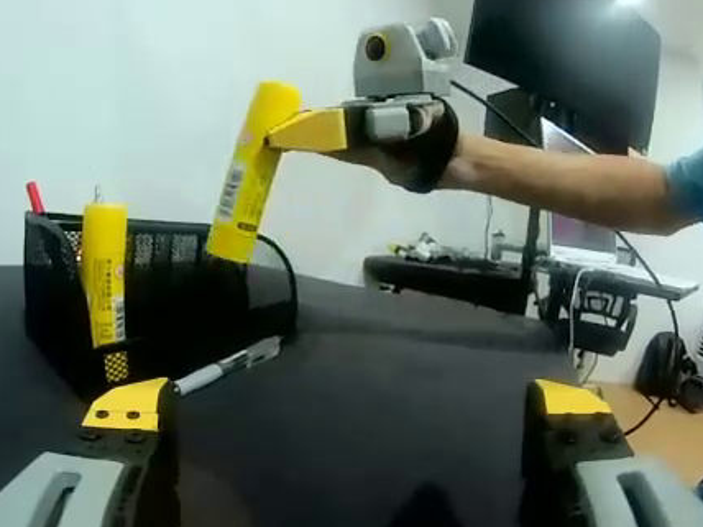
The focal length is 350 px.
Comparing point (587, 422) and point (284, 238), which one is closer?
point (587, 422)

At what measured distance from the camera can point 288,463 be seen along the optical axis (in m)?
0.149

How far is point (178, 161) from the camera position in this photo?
24.26 inches

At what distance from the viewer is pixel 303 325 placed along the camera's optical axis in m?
0.387

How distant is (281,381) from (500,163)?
27.2 centimetres

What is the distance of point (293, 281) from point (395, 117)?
0.194 meters

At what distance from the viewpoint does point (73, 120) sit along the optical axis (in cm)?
39.4

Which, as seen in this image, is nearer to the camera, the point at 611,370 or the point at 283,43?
the point at 283,43

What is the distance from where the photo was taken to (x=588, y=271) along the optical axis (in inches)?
15.86

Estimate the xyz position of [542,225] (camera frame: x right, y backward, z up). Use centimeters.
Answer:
(58.9, -94.9, 10.5)

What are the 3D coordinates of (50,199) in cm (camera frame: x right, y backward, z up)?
(-48.2, -39.2, 8.9)

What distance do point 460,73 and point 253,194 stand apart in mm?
2458

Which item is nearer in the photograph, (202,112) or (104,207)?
(104,207)

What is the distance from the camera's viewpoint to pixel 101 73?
412mm

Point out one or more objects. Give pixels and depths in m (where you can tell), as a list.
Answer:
- red pen (35, 197)
- cluttered desk (470, 274): 1.244 m
- yellow glue stick (109, 268): 0.168 m
- black mesh holder (166, 306)
- white pen (229, 363): 0.238 m
- black monitor (564, 32): 0.480 m

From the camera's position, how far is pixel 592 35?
48.8cm

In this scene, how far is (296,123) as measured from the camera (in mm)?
189

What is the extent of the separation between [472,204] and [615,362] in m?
1.645
